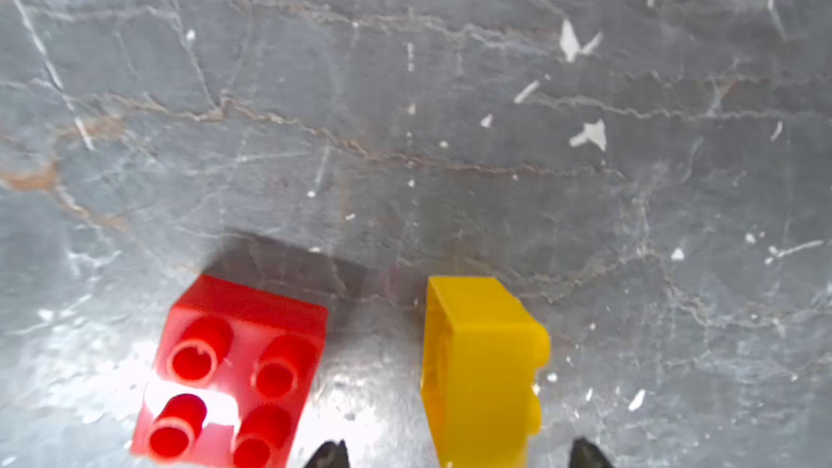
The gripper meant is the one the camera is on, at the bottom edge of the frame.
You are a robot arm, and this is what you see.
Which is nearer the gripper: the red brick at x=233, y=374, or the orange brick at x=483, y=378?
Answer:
The orange brick.
